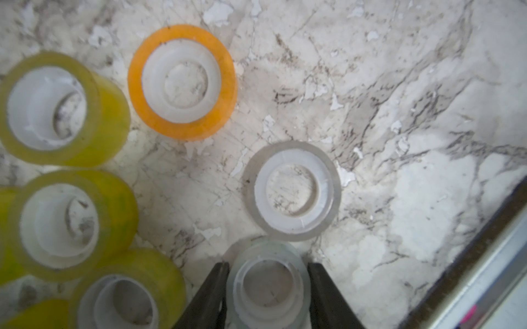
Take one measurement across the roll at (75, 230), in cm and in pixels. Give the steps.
Physical span ~ 4.5 cm
Edges: (50, 173), (93, 268)
Span in pixels = sqrt((93 - 50)**2 + (268 - 173)**2) = 104 px
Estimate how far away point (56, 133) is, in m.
0.09
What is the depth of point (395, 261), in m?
0.10
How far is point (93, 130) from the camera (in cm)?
8.1
